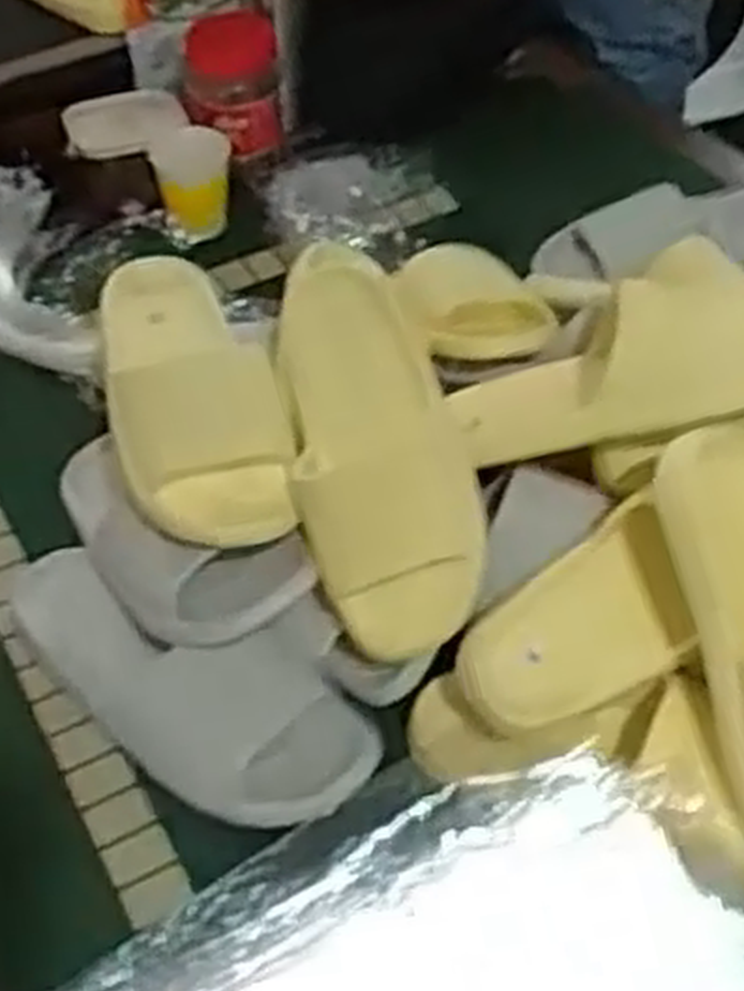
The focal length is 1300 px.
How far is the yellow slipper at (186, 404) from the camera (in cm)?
86.1
